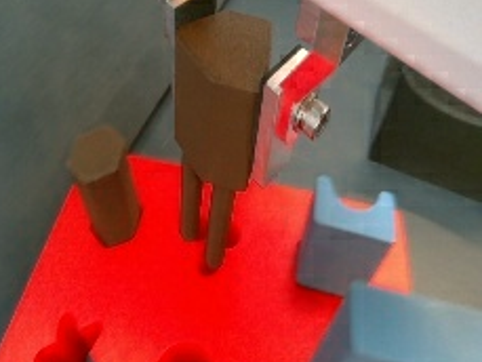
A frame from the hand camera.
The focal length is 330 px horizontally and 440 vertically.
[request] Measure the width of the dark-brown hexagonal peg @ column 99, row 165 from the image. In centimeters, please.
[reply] About 3 centimeters, judging by the image.
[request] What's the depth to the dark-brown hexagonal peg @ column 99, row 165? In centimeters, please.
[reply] Close to 18 centimeters.
